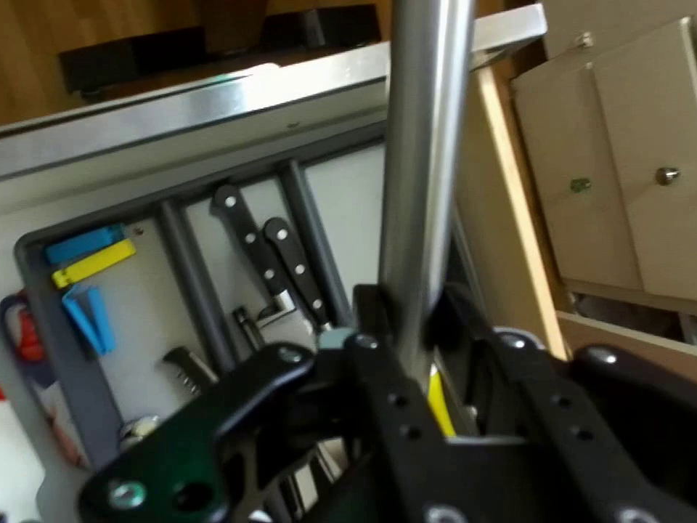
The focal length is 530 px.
pixel column 25, row 418 depth estimate ... 16 in
pixel column 307, row 492 depth estimate ... 19 in
pixel column 434, row 199 depth estimate ... 6 in
pixel column 329, row 90 depth estimate ... 13 in
